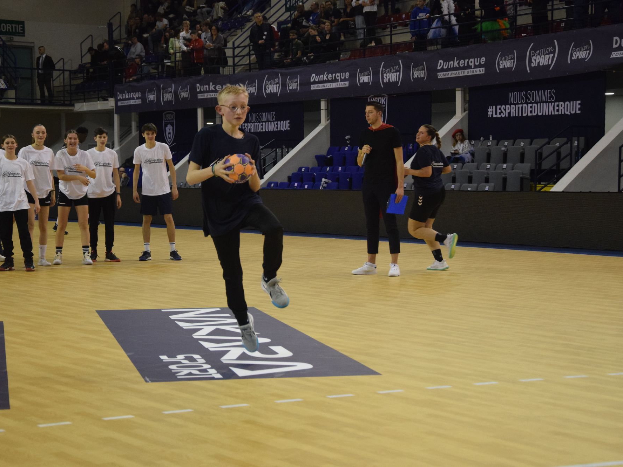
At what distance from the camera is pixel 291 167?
21.6 m

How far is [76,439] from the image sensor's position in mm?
3671

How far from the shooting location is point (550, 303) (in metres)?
7.93

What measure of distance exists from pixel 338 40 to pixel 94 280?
13.2 meters

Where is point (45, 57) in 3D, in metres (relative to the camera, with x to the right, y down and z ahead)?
(-10.23, -6.76, 30.09)

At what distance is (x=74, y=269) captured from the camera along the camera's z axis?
36.1 feet

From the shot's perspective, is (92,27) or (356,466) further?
(92,27)

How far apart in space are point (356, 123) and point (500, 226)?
718 cm

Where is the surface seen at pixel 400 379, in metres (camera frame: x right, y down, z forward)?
(0.55, 0.91, 4.87)

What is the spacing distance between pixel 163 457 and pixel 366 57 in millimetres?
17477

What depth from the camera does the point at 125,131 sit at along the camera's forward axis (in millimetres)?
31597

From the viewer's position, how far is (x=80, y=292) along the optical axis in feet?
28.6

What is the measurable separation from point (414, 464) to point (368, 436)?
41cm

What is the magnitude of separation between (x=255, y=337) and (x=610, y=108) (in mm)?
14128

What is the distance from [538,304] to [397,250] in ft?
7.81

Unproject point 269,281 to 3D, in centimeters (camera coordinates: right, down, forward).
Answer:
(-29, 33, 534)

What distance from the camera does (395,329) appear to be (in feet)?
21.5

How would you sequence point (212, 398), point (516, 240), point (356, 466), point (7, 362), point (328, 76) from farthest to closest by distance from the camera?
point (328, 76)
point (516, 240)
point (7, 362)
point (212, 398)
point (356, 466)

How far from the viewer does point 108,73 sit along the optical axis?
2925cm

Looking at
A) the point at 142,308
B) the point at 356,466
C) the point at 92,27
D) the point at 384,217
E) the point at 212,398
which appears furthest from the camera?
the point at 92,27

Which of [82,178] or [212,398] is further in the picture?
[82,178]

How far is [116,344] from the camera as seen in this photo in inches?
233

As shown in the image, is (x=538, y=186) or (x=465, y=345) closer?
(x=465, y=345)
